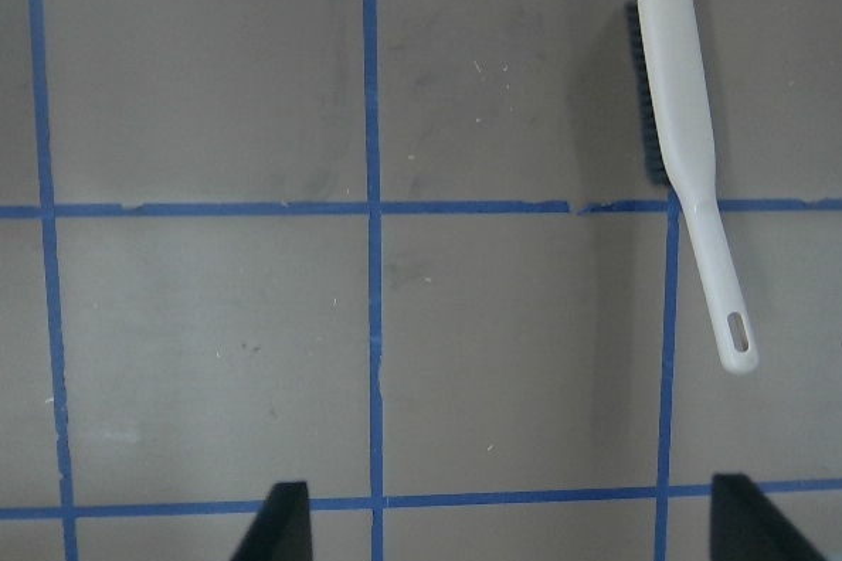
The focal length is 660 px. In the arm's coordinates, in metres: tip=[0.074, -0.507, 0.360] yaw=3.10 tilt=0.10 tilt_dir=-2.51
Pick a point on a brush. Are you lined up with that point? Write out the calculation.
Brush: at (678, 143)
Spot straight below the gripper: (442, 309)
Gap right in the picture ≈ 0.167 m
Gap up in the picture ≈ 0.120 m
Picture right, in the arm's axes = (cos(yaw), sin(yaw)) = (cos(3.10), sin(3.10)) = (-0.999, 0.042)
Picture up, in the arm's axes = (-sin(yaw), cos(yaw)) = (-0.042, -0.999)
Move = gap right × picture right + gap up × picture up = 0.167 × (-0.999, 0.042) + 0.120 × (-0.042, -0.999) = (-0.172, -0.113) m
Goal = tip + move = (0.074, -0.507) + (-0.172, -0.113) = (-0.098, -0.620) m
Length of the move = √((-0.172)² + (-0.113)²) = 0.206 m
Lined up (within 0.02 m)? 0.206 ≥ 0.02, so no
